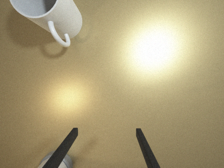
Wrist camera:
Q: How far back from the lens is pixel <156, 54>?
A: 27.0 cm
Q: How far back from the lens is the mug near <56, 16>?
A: 18.8 cm
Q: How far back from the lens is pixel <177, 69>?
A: 27.0 cm
